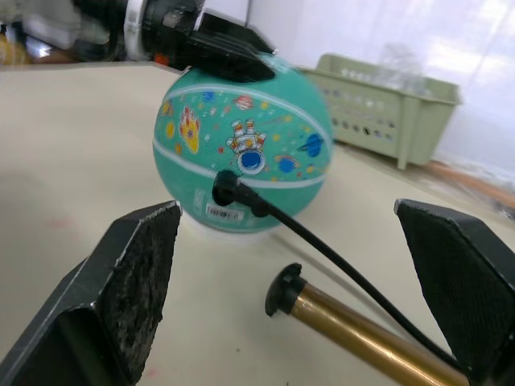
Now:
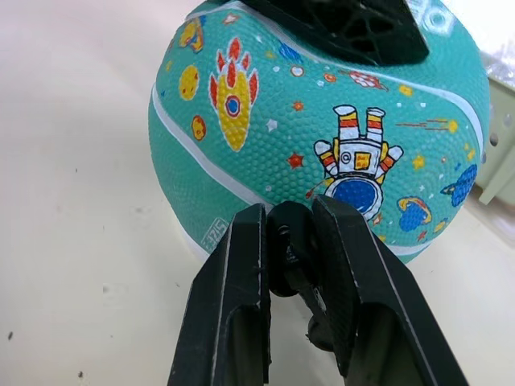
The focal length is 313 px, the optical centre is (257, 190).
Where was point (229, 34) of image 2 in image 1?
[183, 97]
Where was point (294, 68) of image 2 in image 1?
[214, 104]
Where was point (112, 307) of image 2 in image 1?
hidden
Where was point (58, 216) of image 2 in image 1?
hidden
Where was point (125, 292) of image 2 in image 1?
hidden
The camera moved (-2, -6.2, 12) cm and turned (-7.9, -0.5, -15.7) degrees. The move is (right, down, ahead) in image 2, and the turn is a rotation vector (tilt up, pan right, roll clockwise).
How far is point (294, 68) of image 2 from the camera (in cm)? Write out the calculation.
In image 1: (214, 104)
Lens distortion: small
With the camera's turn undone = (214, 104) rotated by (7.9, 0.5, 15.7) degrees = (247, 47)
Disparity in x = 247 - 294 = -47 px
Pixels from centre = 247 - 257 = -10 px
Depth = (focal length * move right - pixels from centre * move ahead) / disparity = (313 * (-2) - (-10) * 12) / (-47) = (-626 - (-120)) / (-47) = -506 / (-47) = 10.8 cm
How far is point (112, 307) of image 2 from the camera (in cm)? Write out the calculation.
In image 1: hidden, so can't triangulate
Depth ~ 15.5 cm
